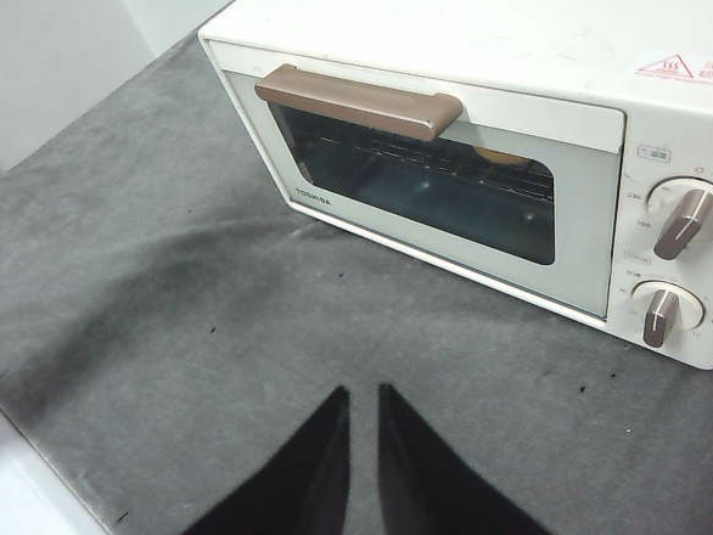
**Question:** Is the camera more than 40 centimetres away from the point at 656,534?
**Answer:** no

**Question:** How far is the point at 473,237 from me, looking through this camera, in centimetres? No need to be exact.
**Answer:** about 38 centimetres

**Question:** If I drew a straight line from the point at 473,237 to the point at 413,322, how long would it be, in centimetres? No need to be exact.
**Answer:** about 9 centimetres

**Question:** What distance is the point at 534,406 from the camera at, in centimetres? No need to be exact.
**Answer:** about 36 centimetres

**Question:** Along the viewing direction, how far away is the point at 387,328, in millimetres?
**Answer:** about 432 millimetres

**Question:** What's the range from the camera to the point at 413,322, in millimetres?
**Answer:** about 429 millimetres

